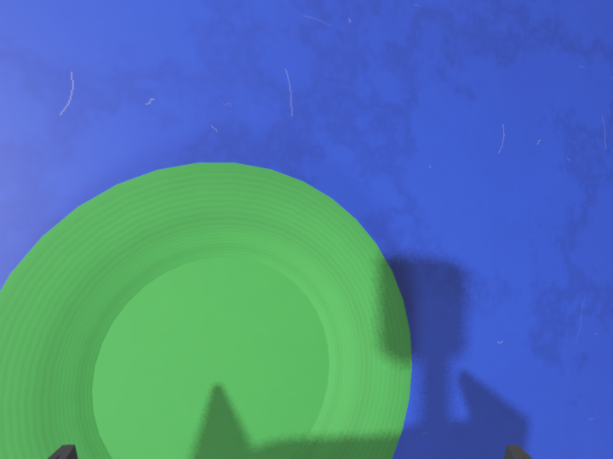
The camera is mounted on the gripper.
### Along the viewing direction, how far away is point <277, 29>? Use mm. Leave out the unit.
225

### From the camera's viewpoint, is the plate at pixel <204, 326> closer in than point <383, 234>? Write 1 for yes and 0 for no.
1

### Which of point <44, 102> and point <308, 285> is the camera farther from?
point <308, 285>

### Which is the far one, point <491, 421> or point <63, 138>?
point <491, 421>

### camera to point <26, 264> distance pls
Use mm. Leave out the unit.
166

### Taking depth into account, what's the distance between point <26, 264> and point <308, 285>? Use mm. Leave out the unit.
114

### What's the length of the vector from point <44, 102> to the plate at pixel <204, 326>? Use mm. Leave out the unit.
108

